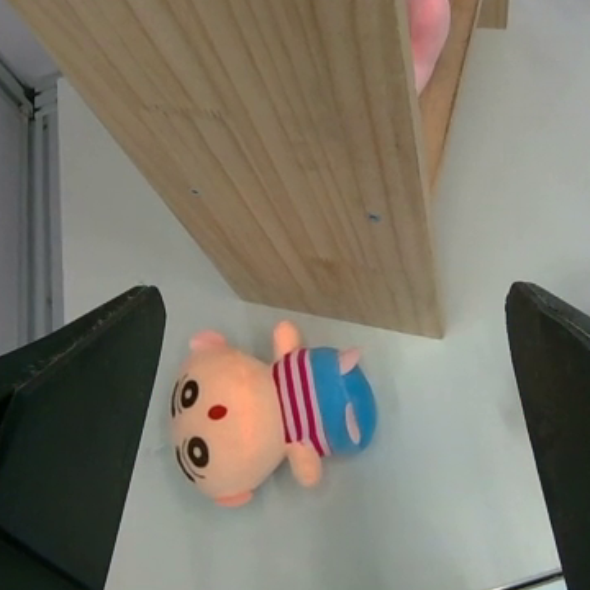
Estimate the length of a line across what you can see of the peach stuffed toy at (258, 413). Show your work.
Actual span ≈ 15.8 cm
Edge pixels: (172, 424), (372, 399)
Apparent span = √((372 − 172)² + (424 − 399)²) = 202 px
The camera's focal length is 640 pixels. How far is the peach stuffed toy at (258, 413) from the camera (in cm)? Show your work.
Distance = focal length × actual span / apparent span = 640 × 15.8 / 202 = 50.1 cm
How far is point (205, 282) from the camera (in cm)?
65.3
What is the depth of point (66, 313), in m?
0.67
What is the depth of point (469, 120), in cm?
68.8
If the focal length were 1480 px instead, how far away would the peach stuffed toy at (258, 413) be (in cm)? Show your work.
Distance = focal length × actual span / apparent span = 1480 × 15.8 / 202 = 115.8 cm
